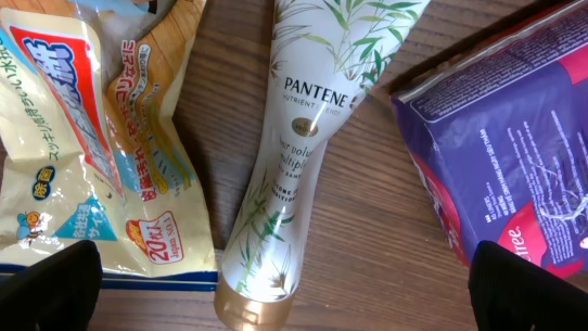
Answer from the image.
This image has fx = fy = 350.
Cam-frame TCP up/down to face the packet at <510, 123> - Up
the packet at <510, 123> axial distance ahead of gripper - 7.0 cm
the packet at <510, 123> side-to-side offset from the gripper axis - 10.2 cm right
